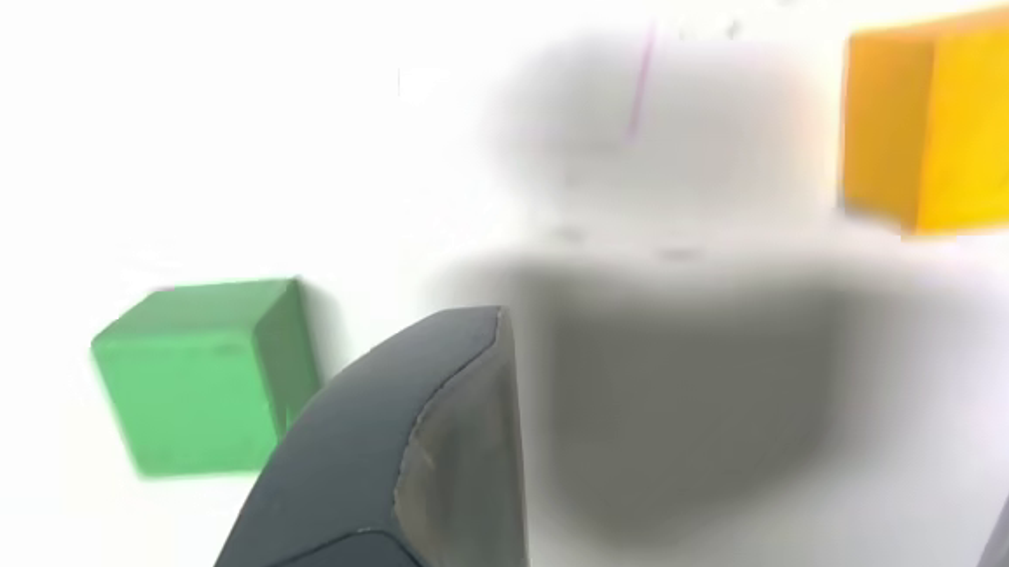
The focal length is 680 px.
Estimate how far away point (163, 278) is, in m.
0.191
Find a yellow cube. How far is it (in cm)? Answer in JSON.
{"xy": [962, 117], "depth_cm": 13.7}
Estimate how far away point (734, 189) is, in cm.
18.0
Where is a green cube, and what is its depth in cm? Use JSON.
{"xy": [206, 377], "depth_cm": 16.1}
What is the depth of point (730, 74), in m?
0.167
